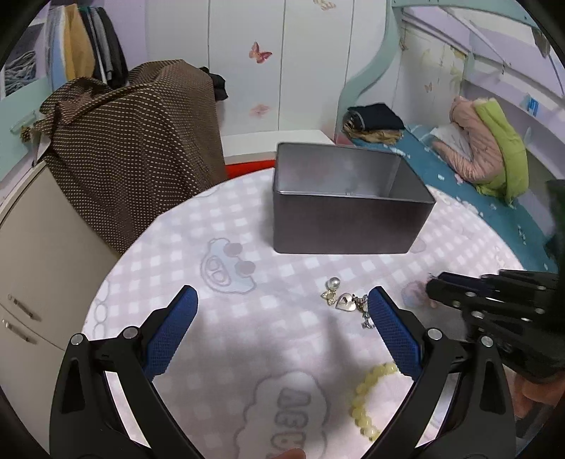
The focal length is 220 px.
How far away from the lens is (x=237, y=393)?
0.11m

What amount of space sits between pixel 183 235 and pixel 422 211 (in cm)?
23.4

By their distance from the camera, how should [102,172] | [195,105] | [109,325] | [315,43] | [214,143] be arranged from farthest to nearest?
[315,43] → [214,143] → [195,105] → [102,172] → [109,325]

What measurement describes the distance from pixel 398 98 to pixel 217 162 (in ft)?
4.18

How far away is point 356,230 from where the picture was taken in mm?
177

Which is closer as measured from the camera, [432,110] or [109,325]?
[109,325]

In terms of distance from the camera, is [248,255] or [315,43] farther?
[315,43]

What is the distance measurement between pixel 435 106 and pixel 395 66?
20.42 inches

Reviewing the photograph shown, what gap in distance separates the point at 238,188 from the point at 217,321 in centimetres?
17.0

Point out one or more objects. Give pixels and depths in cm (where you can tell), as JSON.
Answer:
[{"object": "cabinet", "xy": [31, 264]}, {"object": "grey metal tin", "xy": [348, 205], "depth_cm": 15.8}, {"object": "brown dotted cover", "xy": [134, 148], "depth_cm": 42.4}, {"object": "yellow bead bracelet", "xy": [367, 395]}]

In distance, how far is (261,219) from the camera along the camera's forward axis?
232 mm

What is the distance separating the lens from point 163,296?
16.2 cm

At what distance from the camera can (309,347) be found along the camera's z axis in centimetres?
14.0

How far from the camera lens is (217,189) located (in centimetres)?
26.8

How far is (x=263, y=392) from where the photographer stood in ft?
0.38

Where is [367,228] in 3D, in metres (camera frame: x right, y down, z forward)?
(0.072, 0.001, 0.175)

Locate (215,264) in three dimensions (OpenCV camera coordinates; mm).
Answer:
(-61, 34, 189)

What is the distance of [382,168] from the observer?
0.757 feet
